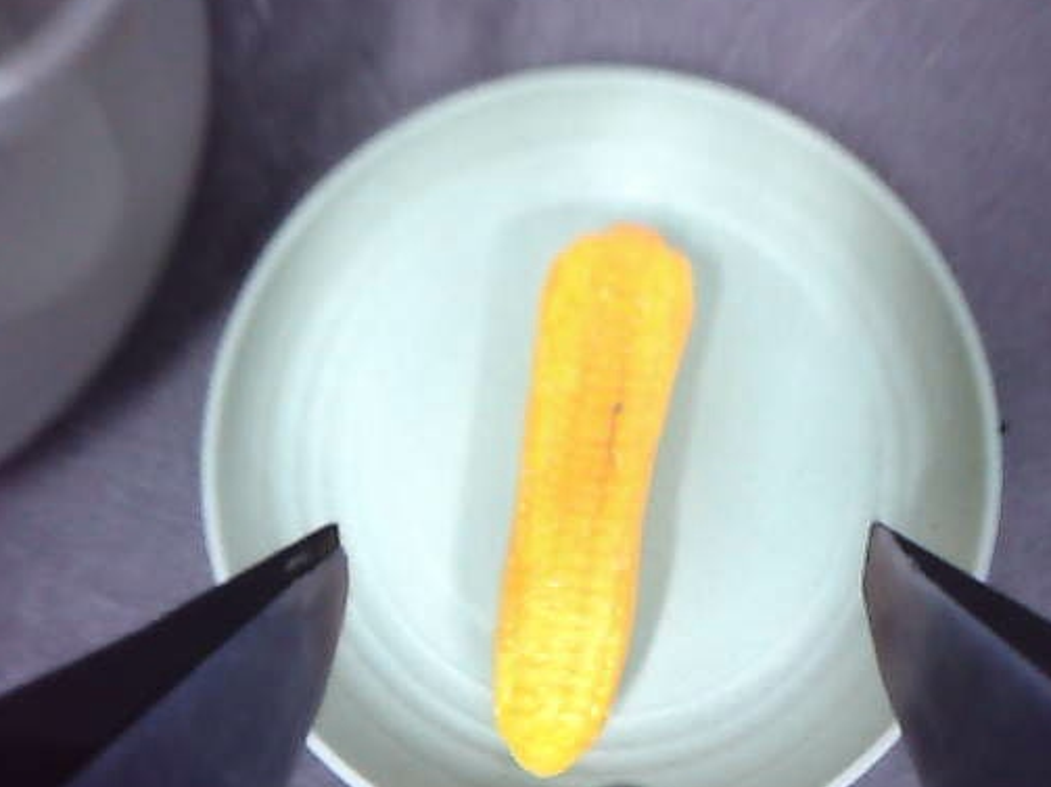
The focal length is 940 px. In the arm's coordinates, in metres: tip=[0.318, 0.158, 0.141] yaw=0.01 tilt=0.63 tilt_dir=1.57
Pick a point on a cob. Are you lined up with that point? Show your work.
Cob: at (594, 495)
Where the gripper would land if it went straight down: (600, 574)
Gap right in the image ≈ -0.002 m
Gap up in the image ≈ 0.018 m
Image right, in the arm's axes = (cos(yaw), sin(yaw)) = (cos(0.01), sin(0.01)) = (1.000, 0.010)
Image up, in the arm's axes = (-sin(yaw), cos(yaw)) = (-0.010, 1.000)
Move = gap right * image right + gap up * image up = -0.002 * (1.000, 0.010) + 0.018 * (-0.010, 1.000) = (-0.002, 0.018) m
New position = tip + move = (0.318, 0.158) + (-0.002, 0.018) = (0.316, 0.176) m
Length of the move = sqrt((-0.002)^2 + 0.018^2) = 0.018 m
Lined up (within 0.02 m)? 0.018 < 0.02, so yes
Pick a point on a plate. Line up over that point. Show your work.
Plate: at (843, 307)
Where the gripper would land if it went straight down: (600, 574)
Gap right in the image ≈ 0.066 m
Gap up in the image ≈ 0.074 m
Image right, in the arm's axes = (cos(yaw), sin(yaw)) = (cos(0.01), sin(0.01)) = (1.000, 0.010)
Image up, in the arm's axes = (-sin(yaw), cos(yaw)) = (-0.010, 1.000)
Move = gap right * image right + gap up * image up = 0.066 * (1.000, 0.010) + 0.074 * (-0.010, 1.000) = (0.065, 0.075) m
New position = tip + move = (0.318, 0.158) + (0.065, 0.075) = (0.383, 0.233) m
Length of the move = sqrt(0.065^2 + 0.075^2) = 0.099 m
Lined up before the move (within 0.02 m)? 0.099 >= 0.02, so no
